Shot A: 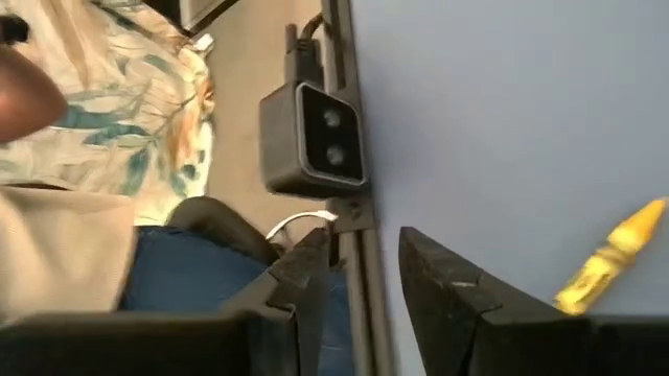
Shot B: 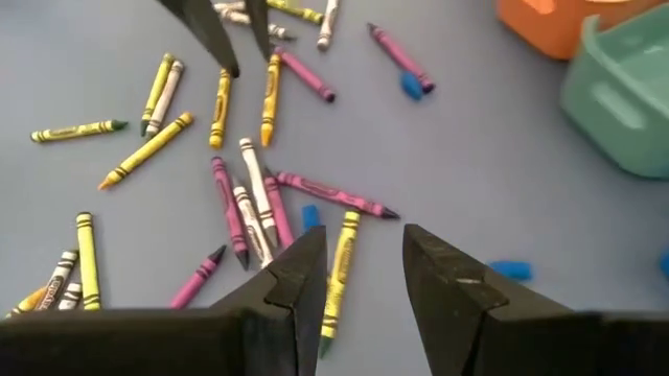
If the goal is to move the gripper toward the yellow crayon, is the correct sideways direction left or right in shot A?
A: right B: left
A
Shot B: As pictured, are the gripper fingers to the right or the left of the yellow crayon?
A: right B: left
A
